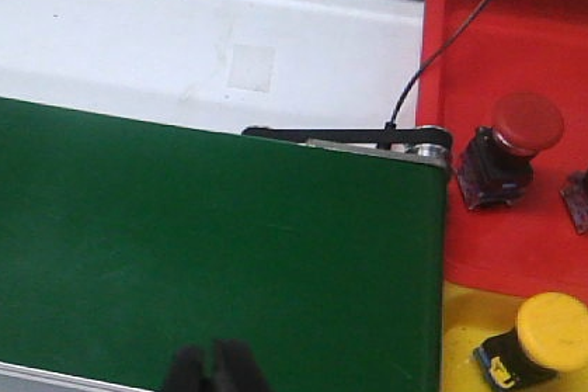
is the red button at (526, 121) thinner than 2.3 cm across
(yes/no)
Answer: no
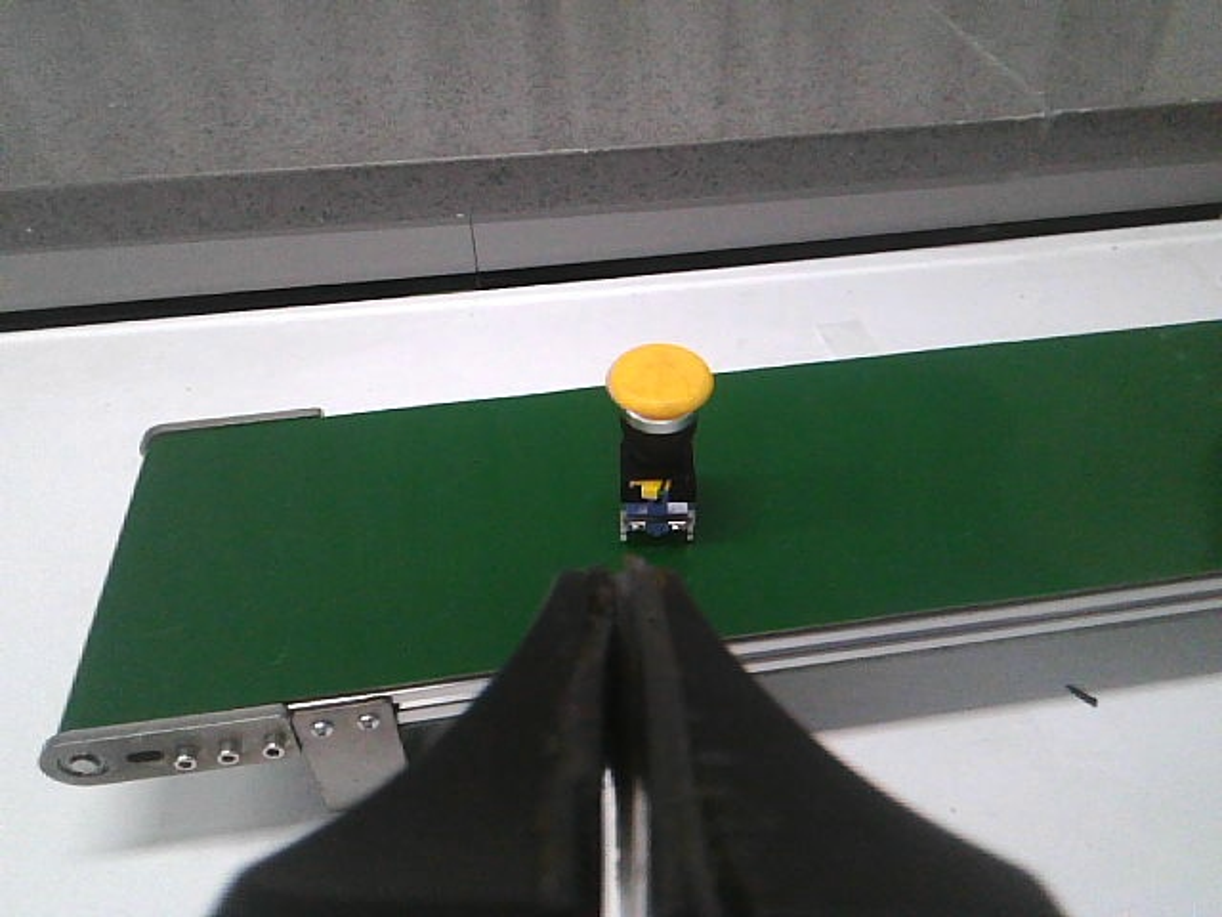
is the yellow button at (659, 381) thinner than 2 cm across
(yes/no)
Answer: no
